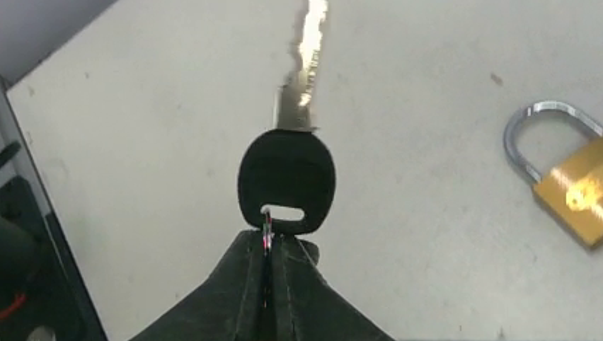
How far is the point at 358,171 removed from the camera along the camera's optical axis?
454 mm

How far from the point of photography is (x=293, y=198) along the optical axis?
0.158 metres

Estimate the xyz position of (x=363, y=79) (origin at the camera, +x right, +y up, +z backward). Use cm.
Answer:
(4.9, 7.2, -49.6)

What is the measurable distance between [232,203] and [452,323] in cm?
19.2

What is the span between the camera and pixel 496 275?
38.2 cm

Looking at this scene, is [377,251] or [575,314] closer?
[575,314]

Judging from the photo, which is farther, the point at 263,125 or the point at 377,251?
the point at 263,125

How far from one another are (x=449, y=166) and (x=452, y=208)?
3.2 cm

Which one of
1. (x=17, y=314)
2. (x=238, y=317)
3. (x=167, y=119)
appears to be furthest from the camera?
(x=167, y=119)

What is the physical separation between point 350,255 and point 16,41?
1.640 feet

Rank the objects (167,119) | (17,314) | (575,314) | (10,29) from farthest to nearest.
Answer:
1. (10,29)
2. (167,119)
3. (17,314)
4. (575,314)

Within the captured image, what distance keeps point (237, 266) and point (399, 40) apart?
0.414 metres

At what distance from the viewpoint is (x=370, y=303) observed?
0.402 meters

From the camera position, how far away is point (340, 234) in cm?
43.5

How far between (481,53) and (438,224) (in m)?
0.142

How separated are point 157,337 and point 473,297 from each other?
327 mm

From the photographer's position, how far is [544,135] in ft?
1.362

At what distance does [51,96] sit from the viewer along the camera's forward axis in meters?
0.640

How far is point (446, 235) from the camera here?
40.6 cm

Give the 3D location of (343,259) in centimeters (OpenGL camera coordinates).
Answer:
(2.8, -6.1, -42.4)

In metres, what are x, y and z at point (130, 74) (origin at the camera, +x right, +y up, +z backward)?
(-0.170, 0.096, -0.607)

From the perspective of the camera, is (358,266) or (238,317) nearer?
(238,317)

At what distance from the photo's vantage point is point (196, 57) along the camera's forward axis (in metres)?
0.584
